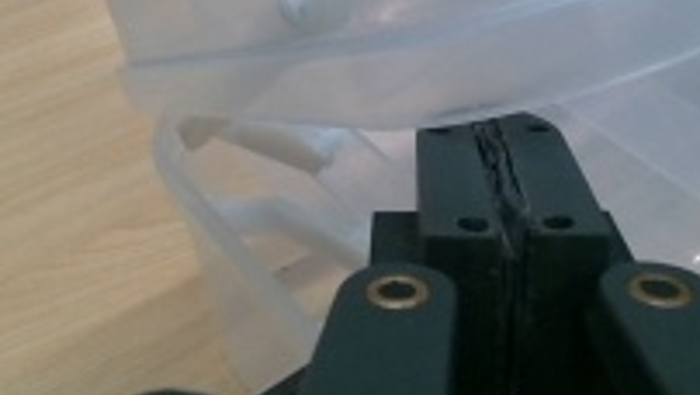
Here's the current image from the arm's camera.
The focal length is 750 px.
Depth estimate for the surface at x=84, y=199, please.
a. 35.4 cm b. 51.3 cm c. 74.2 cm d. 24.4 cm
a. 35.4 cm
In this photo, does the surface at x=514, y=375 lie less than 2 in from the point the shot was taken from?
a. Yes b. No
b. No
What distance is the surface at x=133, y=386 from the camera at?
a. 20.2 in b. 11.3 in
b. 11.3 in
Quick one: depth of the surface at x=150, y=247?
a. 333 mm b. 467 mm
a. 333 mm
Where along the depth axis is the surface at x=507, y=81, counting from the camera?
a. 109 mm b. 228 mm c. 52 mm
a. 109 mm
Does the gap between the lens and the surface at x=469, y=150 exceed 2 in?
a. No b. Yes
b. Yes
